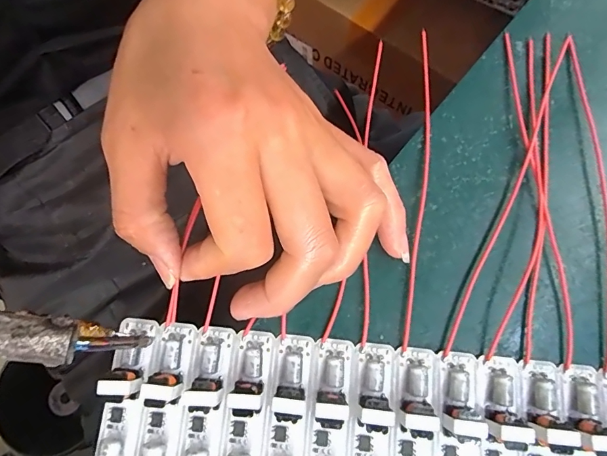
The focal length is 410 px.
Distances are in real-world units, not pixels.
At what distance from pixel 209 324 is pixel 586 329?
0.482ft

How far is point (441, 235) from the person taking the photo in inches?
6.56

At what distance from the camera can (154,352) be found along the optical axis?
0.154 meters

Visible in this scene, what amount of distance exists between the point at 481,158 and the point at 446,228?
0.114ft

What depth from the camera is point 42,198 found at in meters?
0.274

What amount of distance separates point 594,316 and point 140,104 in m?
0.186

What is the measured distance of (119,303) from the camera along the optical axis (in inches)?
12.43

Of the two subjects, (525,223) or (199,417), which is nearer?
(199,417)

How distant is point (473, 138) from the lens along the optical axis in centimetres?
17.5

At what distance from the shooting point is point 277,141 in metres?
0.129

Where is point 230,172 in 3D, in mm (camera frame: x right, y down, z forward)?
(-22, -16, 120)

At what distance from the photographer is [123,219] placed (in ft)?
0.463

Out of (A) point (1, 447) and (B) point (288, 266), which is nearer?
(B) point (288, 266)

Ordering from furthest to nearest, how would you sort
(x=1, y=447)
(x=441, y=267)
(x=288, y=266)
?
(x=1, y=447) > (x=441, y=267) > (x=288, y=266)

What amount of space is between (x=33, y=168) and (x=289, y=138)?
21.2 centimetres

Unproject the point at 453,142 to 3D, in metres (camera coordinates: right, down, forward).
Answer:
(0.064, -0.036, 0.175)

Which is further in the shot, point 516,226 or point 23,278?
point 23,278

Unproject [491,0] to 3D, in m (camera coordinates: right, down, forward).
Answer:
(0.239, -0.289, 0.525)

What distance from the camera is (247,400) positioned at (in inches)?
5.42

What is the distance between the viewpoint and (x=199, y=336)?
156 millimetres

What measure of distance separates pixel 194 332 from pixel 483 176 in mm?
133

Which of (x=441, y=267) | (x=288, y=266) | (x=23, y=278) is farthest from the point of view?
(x=23, y=278)

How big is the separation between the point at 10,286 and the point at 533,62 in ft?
1.248
